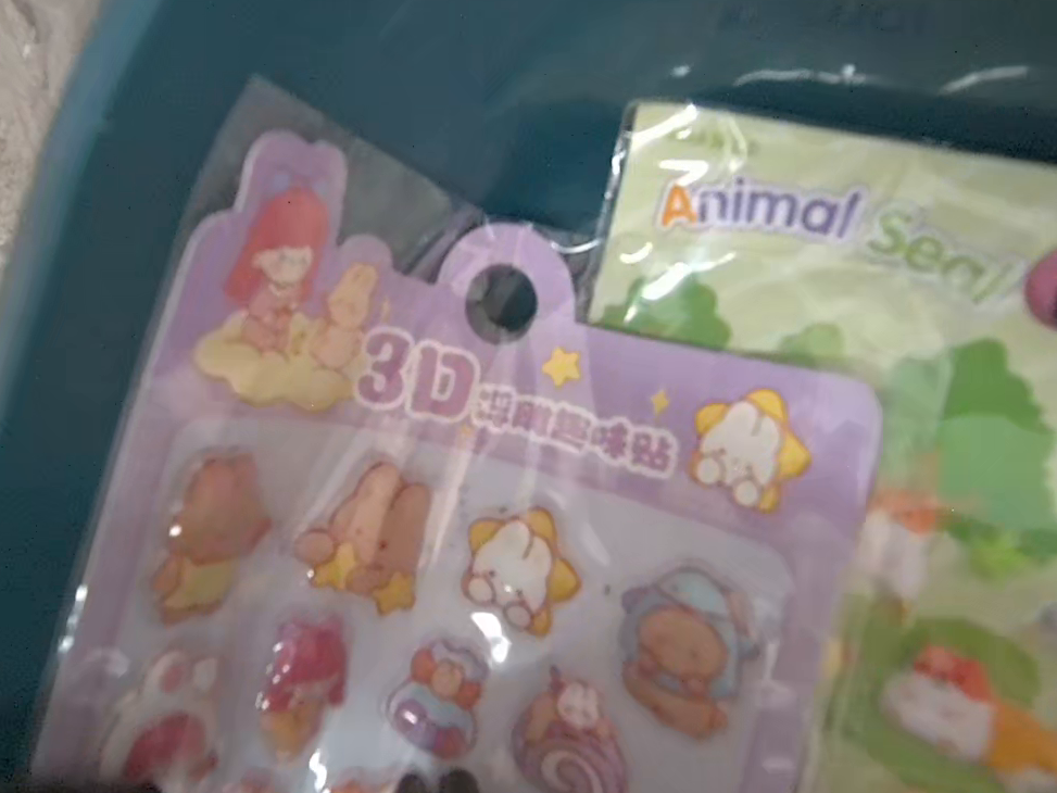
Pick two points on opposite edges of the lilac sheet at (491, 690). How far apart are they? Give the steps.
Actual span ≈ 8.6 cm
Edges: (83, 577), (798, 776)
Span in pixels = √((798 − 83)² + (776 − 577)²) = 742 px
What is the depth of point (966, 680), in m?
0.080
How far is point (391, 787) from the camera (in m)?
0.101
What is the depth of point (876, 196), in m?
0.086
